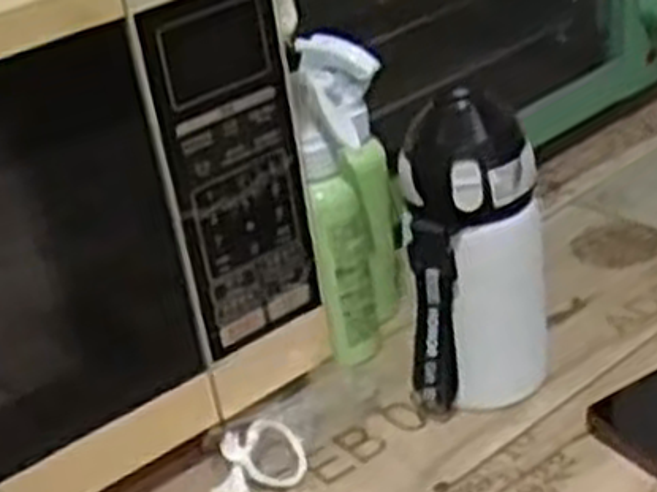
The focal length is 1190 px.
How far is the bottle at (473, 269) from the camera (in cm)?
63.2
